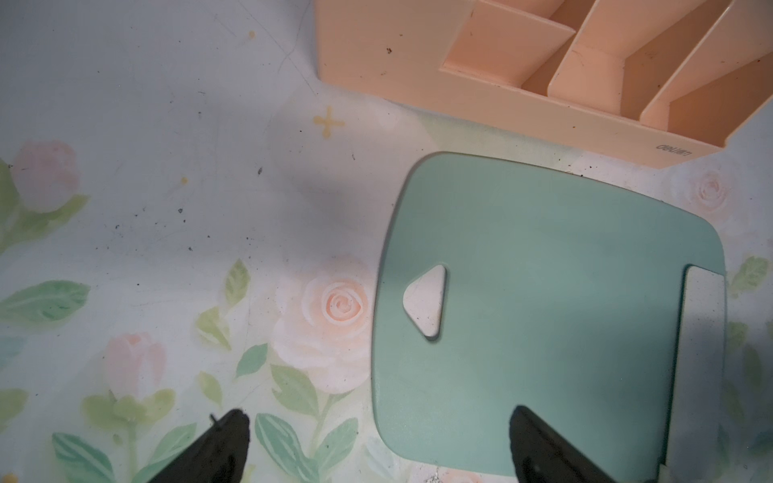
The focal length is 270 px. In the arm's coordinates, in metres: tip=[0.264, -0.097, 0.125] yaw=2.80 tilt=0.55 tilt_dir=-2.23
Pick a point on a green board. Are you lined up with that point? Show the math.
Green board: pixel (565, 255)
Going straight down, the gripper lands at: (353, 324)
Gap right in the picture ≈ 0.189 m
Gap up in the picture ≈ 0.051 m
Picture right, in the arm's axes = (cos(yaw), sin(yaw)) = (cos(2.80), sin(2.80)) = (-0.942, 0.335)
Picture up, in the arm's axes = (-sin(yaw), cos(yaw)) = (-0.335, -0.942)
Move = gap right × picture right + gap up × picture up = 0.189 × (-0.942, 0.335) + 0.051 × (-0.335, -0.942) = (-0.195, 0.015) m
Target = tip + move = (0.264, -0.097) + (-0.195, 0.015) = (0.069, -0.082) m
Distance to move = √((-0.195)² + 0.015²) = 0.196 m
Lined up (within 0.02 m)? 0.196 ≥ 0.02, so no
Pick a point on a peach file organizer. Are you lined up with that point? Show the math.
Peach file organizer: pixel (637, 81)
Going straight down, the gripper lands at: (353, 324)
Gap right in the picture ≈ 0.220 m
Gap up in the picture ≈ 0.180 m
Picture right, in the arm's axes = (cos(yaw), sin(yaw)) = (cos(2.80), sin(2.80)) = (-0.942, 0.335)
Picture up, in the arm's axes = (-sin(yaw), cos(yaw)) = (-0.335, -0.942)
Move = gap right × picture right + gap up × picture up = 0.220 × (-0.942, 0.335) + 0.180 × (-0.335, -0.942) = (-0.268, -0.096) m
Target = tip + move = (0.264, -0.097) + (-0.268, -0.096) = (-0.004, -0.193) m
Distance to move = √((-0.268)² + (-0.096)²) = 0.285 m
Lined up (within 0.02 m)? 0.285 ≥ 0.02, so no
